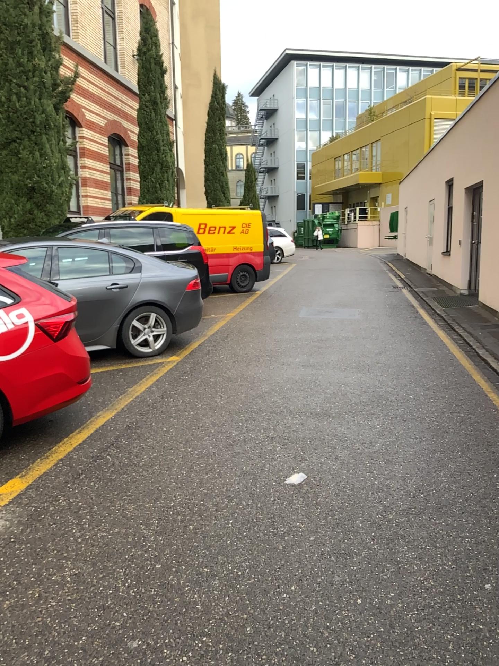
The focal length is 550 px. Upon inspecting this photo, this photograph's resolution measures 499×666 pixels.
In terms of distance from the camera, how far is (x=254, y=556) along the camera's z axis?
2.62 meters

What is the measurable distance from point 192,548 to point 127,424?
1.82 metres

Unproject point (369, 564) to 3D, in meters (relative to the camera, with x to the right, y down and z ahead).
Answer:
(0.56, 1.11, 2.57)

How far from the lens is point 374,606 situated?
7.54ft

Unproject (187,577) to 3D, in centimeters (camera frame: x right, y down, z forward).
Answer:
(-27, 112, 247)

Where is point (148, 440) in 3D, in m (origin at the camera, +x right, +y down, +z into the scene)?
(-0.73, 0.83, 4.04)

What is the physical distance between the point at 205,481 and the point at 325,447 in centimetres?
95

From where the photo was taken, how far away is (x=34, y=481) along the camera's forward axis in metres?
3.36

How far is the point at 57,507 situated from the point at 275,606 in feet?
4.66

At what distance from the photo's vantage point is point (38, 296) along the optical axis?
385 centimetres

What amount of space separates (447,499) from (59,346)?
2.70 meters

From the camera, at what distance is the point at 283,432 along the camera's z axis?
420cm

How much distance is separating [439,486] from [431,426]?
0.96m

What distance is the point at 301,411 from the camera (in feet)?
15.2

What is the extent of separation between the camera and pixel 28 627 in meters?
2.18

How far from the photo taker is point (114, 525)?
9.51 ft

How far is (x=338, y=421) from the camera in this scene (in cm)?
439

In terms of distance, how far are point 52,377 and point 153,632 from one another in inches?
82.8
